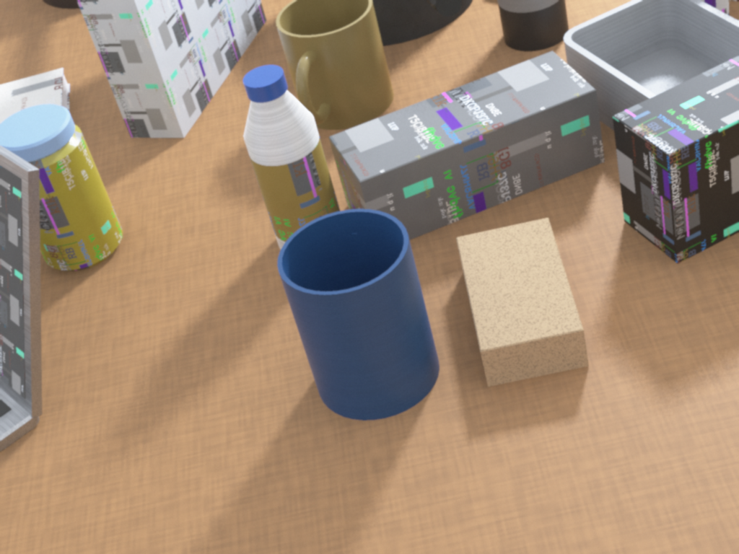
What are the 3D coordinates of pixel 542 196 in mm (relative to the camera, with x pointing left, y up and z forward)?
(-134, 62, 1006)

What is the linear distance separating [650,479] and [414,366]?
0.550ft

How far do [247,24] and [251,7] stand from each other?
0.066 feet

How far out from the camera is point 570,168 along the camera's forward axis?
1.014m

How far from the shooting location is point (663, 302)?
886 mm

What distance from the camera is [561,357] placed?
84.7cm

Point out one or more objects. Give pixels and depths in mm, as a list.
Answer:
- box (521, 303): 865 mm
- bottle (286, 154): 948 mm

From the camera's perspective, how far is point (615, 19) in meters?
1.087

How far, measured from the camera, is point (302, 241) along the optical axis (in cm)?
85.1

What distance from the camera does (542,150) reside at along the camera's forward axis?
0.994 metres

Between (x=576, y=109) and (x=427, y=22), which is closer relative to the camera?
(x=576, y=109)

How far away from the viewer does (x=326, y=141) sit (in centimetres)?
113.2

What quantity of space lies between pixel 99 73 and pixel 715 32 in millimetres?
615

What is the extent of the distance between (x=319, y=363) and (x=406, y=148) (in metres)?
0.210

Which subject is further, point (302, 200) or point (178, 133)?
point (178, 133)

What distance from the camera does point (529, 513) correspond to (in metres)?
0.771

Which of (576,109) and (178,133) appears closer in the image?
(576,109)

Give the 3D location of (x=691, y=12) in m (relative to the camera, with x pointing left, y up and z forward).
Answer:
(-0.268, 0.220, 1.079)
